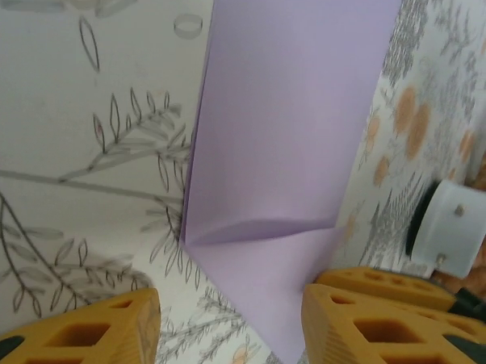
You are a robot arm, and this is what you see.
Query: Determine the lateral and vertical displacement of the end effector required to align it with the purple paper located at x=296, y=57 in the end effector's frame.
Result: Right by 2.2 cm; up by 6.4 cm
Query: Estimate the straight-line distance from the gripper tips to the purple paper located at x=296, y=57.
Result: Roughly 8.2 cm
